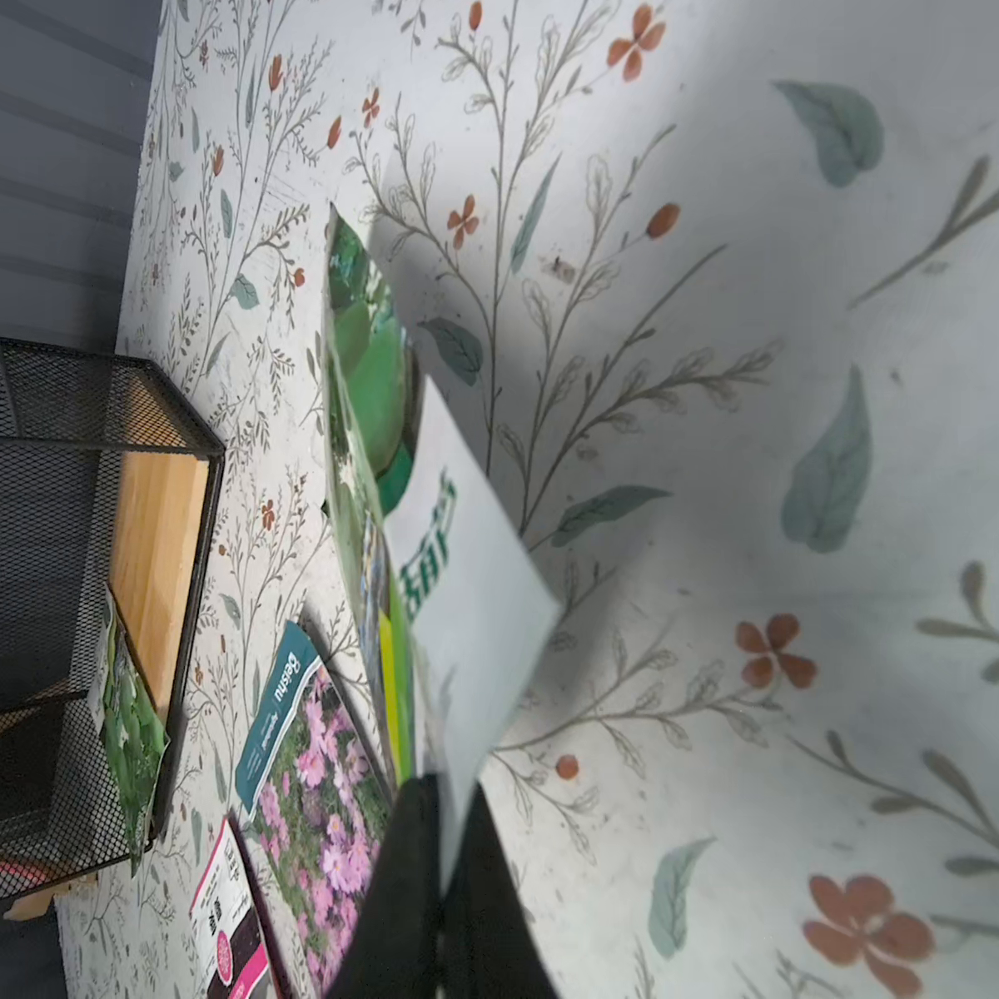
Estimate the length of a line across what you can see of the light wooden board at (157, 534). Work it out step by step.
True size ≈ 15.0 cm
Edge pixels: (141, 671), (167, 455)
Size in the image = √((167 − 141)² + (671 − 455)²) = 218 px
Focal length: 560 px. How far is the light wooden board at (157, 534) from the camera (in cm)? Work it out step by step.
Depth = focal length × true size ÷ size in the image = 560 × 15.0 ÷ 218 = 38.5 cm
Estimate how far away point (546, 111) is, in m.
0.154
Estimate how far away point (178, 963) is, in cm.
38.4
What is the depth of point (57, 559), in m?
0.648
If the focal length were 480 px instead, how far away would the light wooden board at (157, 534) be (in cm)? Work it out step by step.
Depth = focal length × true size ÷ size in the image = 480 × 15.0 ÷ 218 = 33.0 cm
